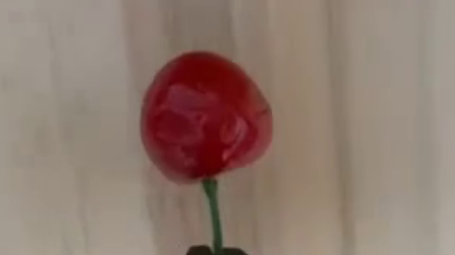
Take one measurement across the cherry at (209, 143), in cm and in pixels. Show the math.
Actual size ≈ 2.9 cm
Edges: (166, 175), (267, 102)
Size in pixels = √((267 - 166)² + (175 - 102)²) = 125 px
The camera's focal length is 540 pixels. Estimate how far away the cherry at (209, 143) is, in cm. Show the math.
Depth = focal length × actual size / size in pixels = 540 × 2.9 / 125 = 12.5 cm
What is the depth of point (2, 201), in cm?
14.5
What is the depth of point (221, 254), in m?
0.10
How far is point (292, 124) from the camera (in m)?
0.14
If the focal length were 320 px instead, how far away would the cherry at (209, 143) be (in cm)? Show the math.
Depth = focal length × actual size / size in pixels = 320 × 2.9 / 125 = 7.4 cm
